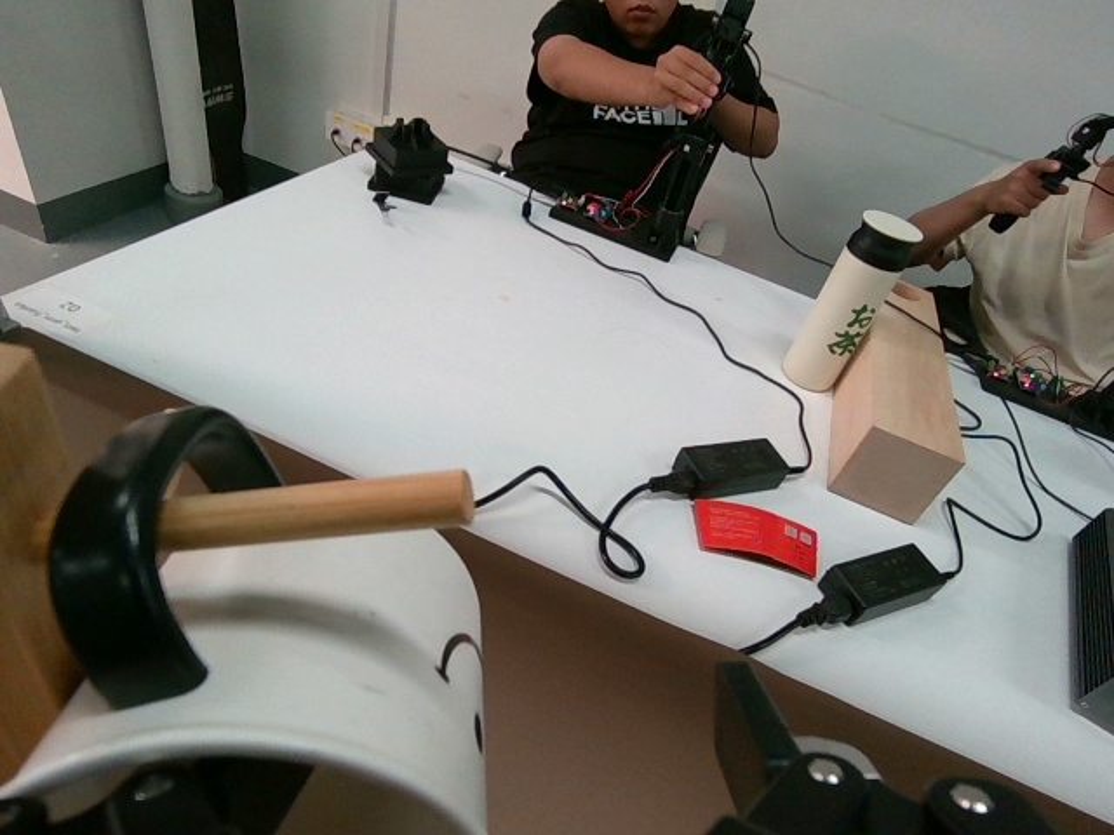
Q: A robot must reject the incorrect claim about distance to the camera. Which does it reject: the cup is nearer or the bottle at 848,307 is nearer?
A: The bottle is nearer.
Q: In the camera view, does sliding the cup away from the bottle at 848,307 mean moving it right or left?
A: Left.
Q: To tow the cup toward the nearer side edge of the picture, do you pull it right?
A: No.
Q: Which side of the photo, bottom or top, should a crop start from so that the cup disappears before the bottle at 848,307?
A: Bottom.
Q: Suppose scene points in front of the lens get negative z values. Which object's z is the minimum of the two, the wooden block at 893,418 or the cup?
A: The wooden block.
Q: To move the wooden block at 893,418 toward the middle of the image, do I slide it right or left?
A: Left.
